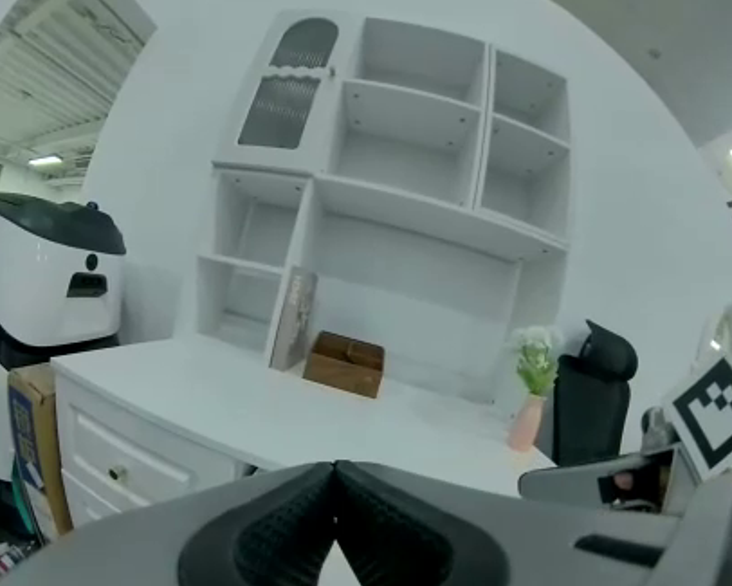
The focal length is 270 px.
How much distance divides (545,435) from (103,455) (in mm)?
1239

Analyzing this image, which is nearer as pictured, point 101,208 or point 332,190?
point 332,190

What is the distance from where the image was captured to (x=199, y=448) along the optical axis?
277 mm

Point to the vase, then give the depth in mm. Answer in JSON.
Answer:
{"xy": [530, 410], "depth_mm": 527}

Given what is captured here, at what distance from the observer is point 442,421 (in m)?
0.596

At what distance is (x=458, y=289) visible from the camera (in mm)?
888

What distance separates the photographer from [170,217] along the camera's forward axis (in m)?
0.890

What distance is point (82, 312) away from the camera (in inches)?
22.08

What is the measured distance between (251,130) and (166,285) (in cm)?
63.9

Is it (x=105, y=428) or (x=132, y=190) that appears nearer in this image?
(x=105, y=428)

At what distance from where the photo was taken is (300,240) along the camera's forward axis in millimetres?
674

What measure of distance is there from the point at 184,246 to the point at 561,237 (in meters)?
1.210

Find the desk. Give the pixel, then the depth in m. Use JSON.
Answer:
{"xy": [246, 406], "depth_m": 0.396}

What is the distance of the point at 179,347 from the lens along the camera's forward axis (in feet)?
1.901

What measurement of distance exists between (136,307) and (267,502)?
47.09 inches

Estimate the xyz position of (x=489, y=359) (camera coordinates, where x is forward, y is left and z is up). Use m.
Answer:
(0.871, -0.421, -0.215)

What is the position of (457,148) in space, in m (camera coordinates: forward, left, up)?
(0.879, -0.310, 0.490)

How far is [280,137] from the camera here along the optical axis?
66.1 cm

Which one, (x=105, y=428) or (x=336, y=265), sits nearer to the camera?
(x=105, y=428)

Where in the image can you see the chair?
(592,393)

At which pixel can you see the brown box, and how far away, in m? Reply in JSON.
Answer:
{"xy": [347, 363], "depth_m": 0.638}
